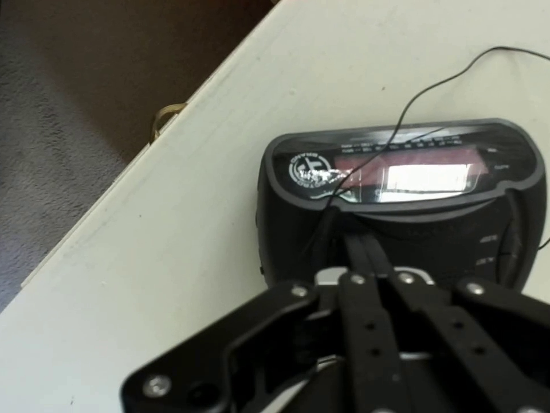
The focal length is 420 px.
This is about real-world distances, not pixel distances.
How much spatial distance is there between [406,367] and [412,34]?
0.165 metres

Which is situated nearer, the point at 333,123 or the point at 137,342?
the point at 333,123

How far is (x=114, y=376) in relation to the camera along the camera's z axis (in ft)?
0.773

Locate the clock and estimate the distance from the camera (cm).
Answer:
(448, 236), 18.3 cm

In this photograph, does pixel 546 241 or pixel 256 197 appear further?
pixel 546 241

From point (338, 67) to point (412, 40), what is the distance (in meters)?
0.038

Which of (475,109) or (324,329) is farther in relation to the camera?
(475,109)

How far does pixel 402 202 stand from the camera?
180 millimetres

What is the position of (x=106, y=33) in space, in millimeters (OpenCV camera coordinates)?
(-306, -315, 776)

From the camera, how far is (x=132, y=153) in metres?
0.853

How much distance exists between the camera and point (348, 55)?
19.9cm

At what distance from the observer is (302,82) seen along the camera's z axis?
0.200 metres

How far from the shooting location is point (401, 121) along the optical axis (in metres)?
0.212

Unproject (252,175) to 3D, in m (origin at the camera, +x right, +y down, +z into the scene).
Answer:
(-0.011, -0.015, 0.210)

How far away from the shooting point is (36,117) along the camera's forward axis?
2.651 feet

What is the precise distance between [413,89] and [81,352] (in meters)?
0.221

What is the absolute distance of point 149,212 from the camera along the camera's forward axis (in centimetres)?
20.8

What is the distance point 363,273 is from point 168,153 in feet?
0.374
